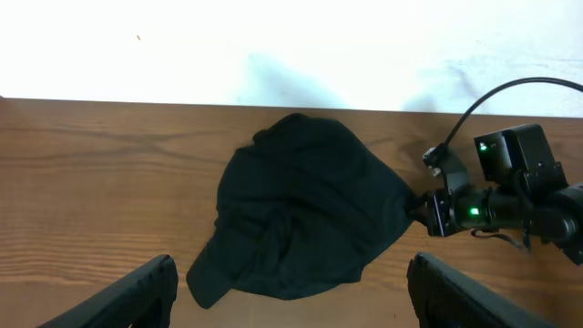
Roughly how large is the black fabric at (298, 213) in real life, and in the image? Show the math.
Actual size ≈ 35.8 cm
Opposite edges: (221, 296), (363, 145)
Size in pixels = √((363 - 221)² + (296 - 145)²) = 207 px
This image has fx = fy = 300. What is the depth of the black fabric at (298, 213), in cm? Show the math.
Distance = focal length × actual size / size in pixels = 300 × 35.8 / 207 = 51.9 cm
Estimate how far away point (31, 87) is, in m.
0.585
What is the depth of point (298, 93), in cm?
58.6
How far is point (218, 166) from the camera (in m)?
0.561
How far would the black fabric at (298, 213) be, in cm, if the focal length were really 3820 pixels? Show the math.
Distance = focal length × actual size / size in pixels = 3820 × 35.8 / 207 = 660.7 cm
